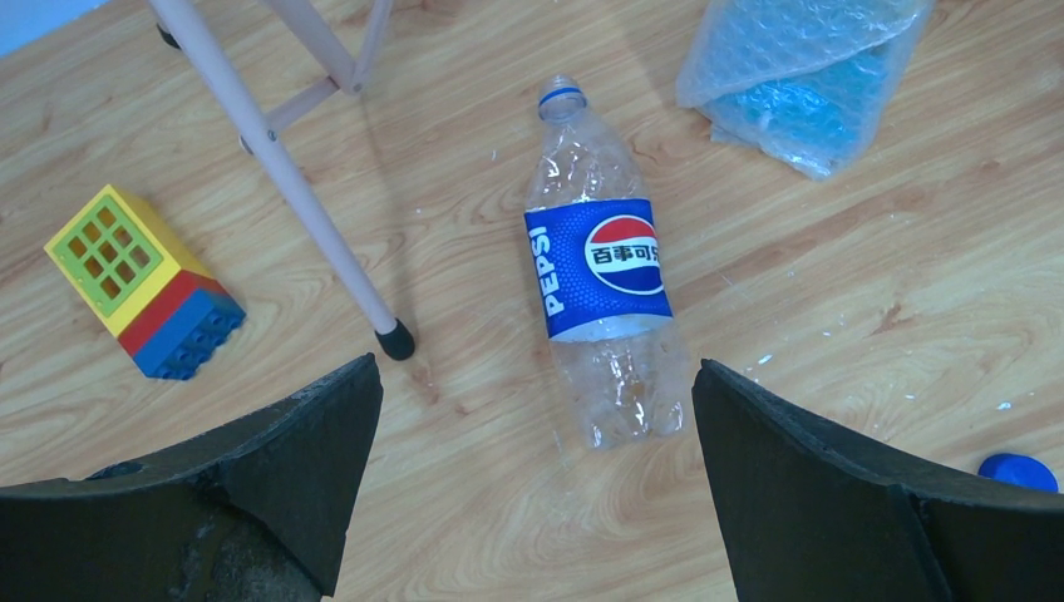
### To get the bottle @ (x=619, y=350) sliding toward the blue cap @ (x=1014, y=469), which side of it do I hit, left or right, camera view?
Left.

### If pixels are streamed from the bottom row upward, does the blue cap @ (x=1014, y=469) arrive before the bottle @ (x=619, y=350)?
Yes.

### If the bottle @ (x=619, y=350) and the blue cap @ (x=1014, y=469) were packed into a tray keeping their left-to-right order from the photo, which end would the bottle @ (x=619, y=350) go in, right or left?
Left.

